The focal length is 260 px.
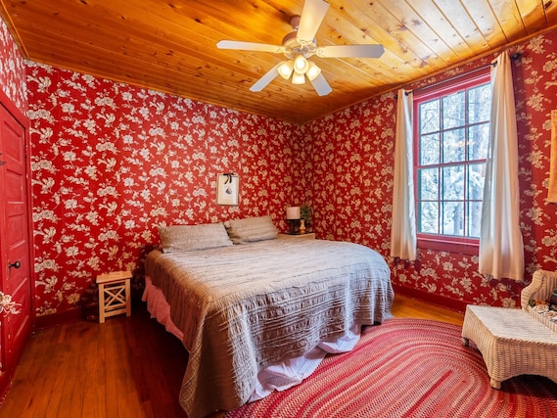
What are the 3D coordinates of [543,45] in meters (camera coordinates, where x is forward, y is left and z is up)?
(2.02, -2.13, 1.31)

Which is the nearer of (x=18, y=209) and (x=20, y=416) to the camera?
(x=20, y=416)

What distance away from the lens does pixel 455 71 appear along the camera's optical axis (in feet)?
8.35

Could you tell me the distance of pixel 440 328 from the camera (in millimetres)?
2261

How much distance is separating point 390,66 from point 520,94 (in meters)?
1.13

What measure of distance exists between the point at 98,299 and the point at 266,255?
1779 millimetres

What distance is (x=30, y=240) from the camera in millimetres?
2407

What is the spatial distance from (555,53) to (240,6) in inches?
95.8

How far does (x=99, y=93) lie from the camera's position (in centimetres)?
276

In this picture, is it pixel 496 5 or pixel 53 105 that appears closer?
pixel 496 5

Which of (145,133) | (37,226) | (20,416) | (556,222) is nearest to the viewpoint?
(20,416)

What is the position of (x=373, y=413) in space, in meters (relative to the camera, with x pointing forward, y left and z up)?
(1.41, -0.52, -1.11)

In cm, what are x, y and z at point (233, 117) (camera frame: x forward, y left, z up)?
(368, 61, 126)

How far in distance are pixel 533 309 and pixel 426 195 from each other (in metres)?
1.48

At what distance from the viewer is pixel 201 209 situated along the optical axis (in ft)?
11.2

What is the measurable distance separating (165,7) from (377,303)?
9.08ft

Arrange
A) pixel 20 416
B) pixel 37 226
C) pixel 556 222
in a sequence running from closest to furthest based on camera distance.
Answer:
pixel 20 416 → pixel 556 222 → pixel 37 226

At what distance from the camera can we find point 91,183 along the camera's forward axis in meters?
2.73

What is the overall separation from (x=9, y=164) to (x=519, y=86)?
400 centimetres

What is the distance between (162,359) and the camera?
1972 millimetres

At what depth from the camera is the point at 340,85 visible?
2.97 metres

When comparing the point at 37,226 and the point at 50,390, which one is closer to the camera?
the point at 50,390

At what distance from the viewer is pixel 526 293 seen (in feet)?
6.12
